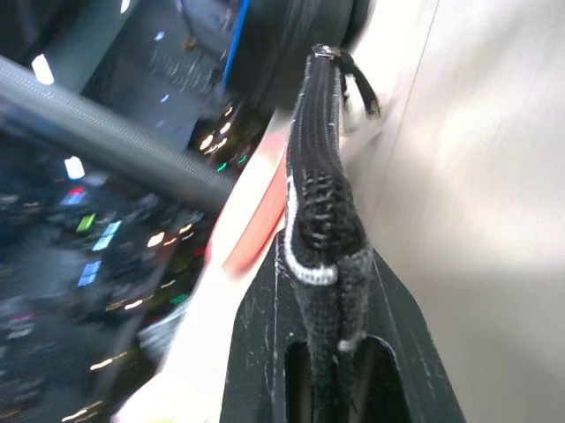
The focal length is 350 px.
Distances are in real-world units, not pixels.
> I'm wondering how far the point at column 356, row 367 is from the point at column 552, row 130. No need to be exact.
11 centimetres.
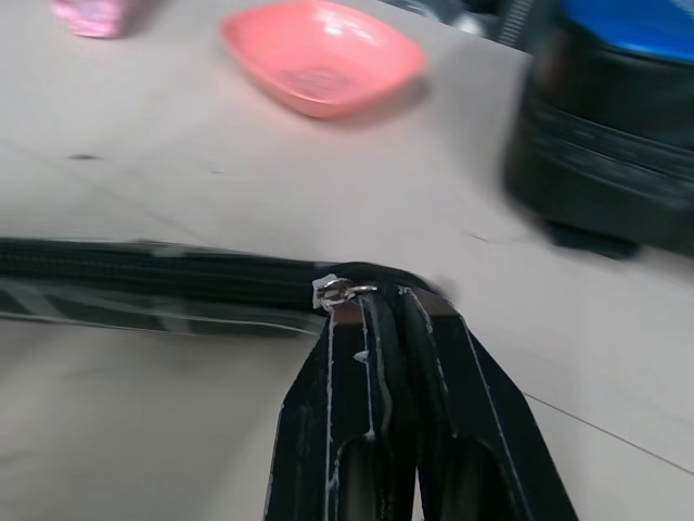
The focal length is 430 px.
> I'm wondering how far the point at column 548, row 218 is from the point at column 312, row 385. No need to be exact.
27 centimetres.
